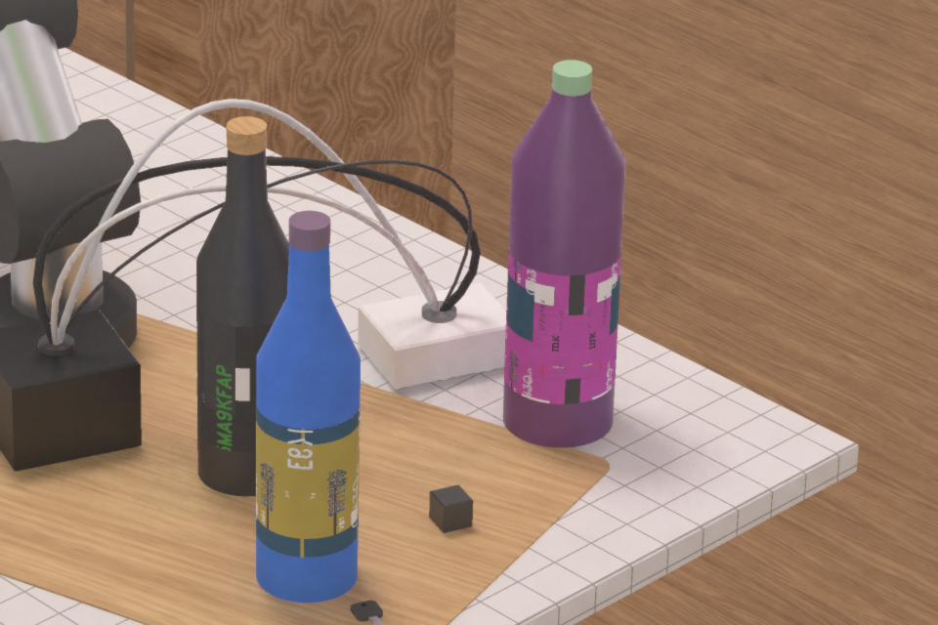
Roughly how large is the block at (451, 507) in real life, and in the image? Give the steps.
True span: about 3.5 cm
Opposite edges: (429, 513), (472, 503)
Apparent span = sqrt((472 - 429)^2 + (513 - 503)^2) = 44 px
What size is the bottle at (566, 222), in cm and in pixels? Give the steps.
True span: about 31.8 cm
Opposite edges: (558, 447), (572, 60)
Apparent span = sqrt((572 - 558)^2 + (447 - 60)^2) = 387 px
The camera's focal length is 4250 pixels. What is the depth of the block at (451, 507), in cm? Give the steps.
Distance = focal length * true span / apparent span = 4250 * 3.5 / 44 = 338.1 cm
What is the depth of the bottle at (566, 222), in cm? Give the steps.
Distance = focal length * true span / apparent span = 4250 * 31.8 / 387 = 349.2 cm
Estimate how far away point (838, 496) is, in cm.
489.8
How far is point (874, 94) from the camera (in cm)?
581.6
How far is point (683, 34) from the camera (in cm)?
596.6
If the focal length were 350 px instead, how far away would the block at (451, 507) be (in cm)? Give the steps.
Distance = focal length * true span / apparent span = 350 * 3.5 / 44 = 27.8 cm
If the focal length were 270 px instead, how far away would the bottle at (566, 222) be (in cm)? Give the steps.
Distance = focal length * true span / apparent span = 270 * 31.8 / 387 = 22.2 cm
